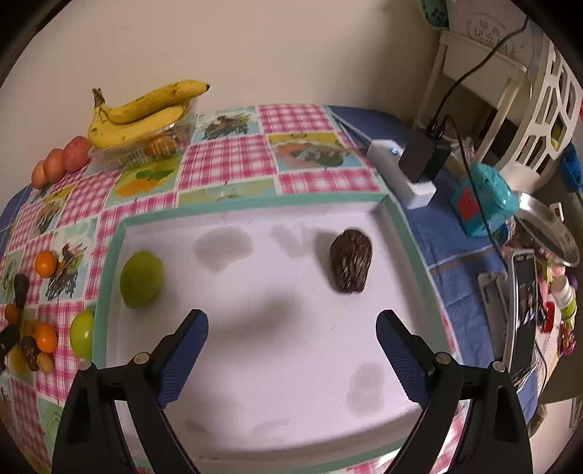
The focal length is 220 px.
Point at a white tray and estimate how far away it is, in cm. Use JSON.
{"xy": [255, 394], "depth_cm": 14.3}
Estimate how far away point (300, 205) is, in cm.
21.9
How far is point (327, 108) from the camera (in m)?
0.388
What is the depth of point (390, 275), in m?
0.201
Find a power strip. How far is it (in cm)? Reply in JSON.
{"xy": [398, 173], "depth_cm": 25.5}
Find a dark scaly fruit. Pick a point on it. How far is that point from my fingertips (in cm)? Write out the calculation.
Where the fingertips would meet: at (292, 312), depth ≈ 12.9 cm
Dark scaly fruit: at (351, 260), depth ≈ 17.7 cm
Forward = object depth − fingertip depth = 17.7 − 12.9 = 4.8 cm
Right of the fingertips ≈ 4.8 cm
Down from the fingertips ≈ -2.9 cm
Total distance = √(forward² + right² + down²) = √(4.8² + 4.8² + (-2.9)²) = 7.4 cm
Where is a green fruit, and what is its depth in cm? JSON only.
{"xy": [141, 278], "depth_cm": 15.2}
